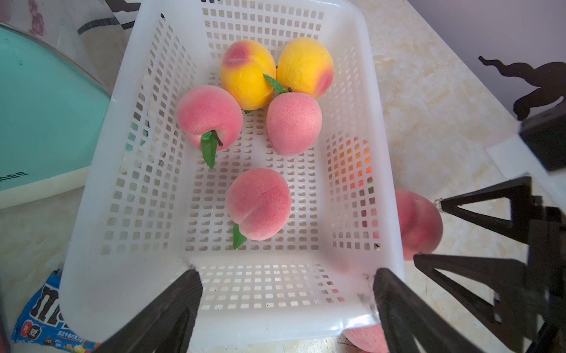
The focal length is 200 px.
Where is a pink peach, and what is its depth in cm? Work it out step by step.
Pixel: (258, 197)
Endpoints: (240, 175), (280, 229)
Apparent span = sqrt((280 - 240)**2 + (229 - 175)**2) = 67 px
Real span ~ 6.6 cm
Distance = focal length * real span / apparent span = 200 * 6.6 / 67 = 19.7 cm
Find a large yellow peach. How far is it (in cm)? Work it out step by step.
Pixel: (248, 61)
Endpoints: (220, 69), (265, 78)
Apparent span = sqrt((265 - 220)**2 + (78 - 69)**2) = 46 px
Real span ~ 5.7 cm
Distance = focal length * real span / apparent span = 200 * 5.7 / 46 = 24.8 cm
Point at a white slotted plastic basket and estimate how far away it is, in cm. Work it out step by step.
Pixel: (287, 288)
Endpoints: (89, 173), (391, 173)
Apparent span = 391 - 89 = 302 px
Real span ~ 26.2 cm
Distance = focal length * real span / apparent span = 200 * 26.2 / 302 = 17.4 cm
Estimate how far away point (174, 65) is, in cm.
24.1
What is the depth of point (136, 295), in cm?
15.8
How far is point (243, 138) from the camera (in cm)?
28.5
